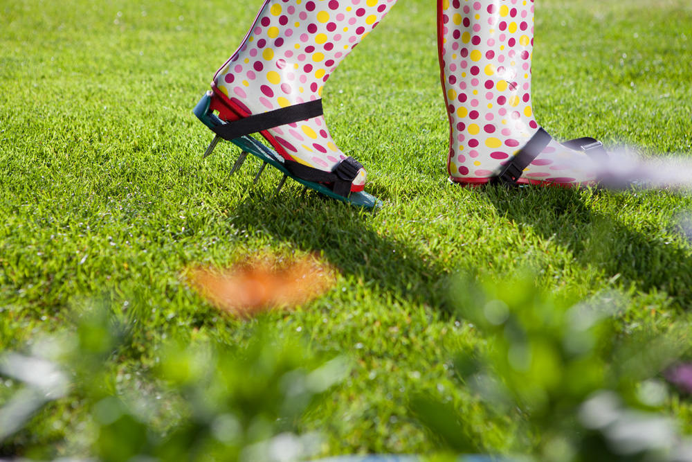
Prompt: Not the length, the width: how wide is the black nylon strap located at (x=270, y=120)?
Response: 2.1cm

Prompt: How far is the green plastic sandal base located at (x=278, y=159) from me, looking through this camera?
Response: 96.5cm

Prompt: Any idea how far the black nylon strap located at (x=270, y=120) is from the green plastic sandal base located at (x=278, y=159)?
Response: 5.9cm

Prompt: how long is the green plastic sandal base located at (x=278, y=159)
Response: 29.1cm

